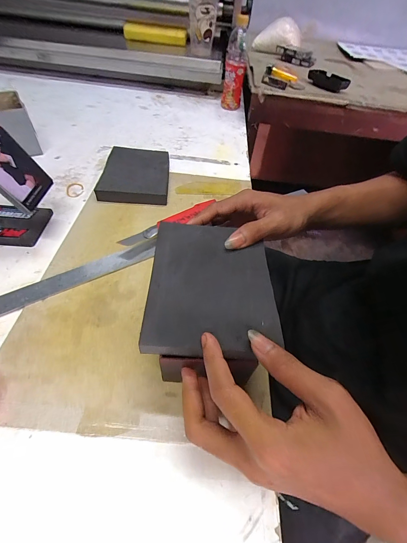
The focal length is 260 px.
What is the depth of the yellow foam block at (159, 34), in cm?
85.4
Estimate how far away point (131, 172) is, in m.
0.474
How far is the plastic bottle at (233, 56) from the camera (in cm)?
71.0
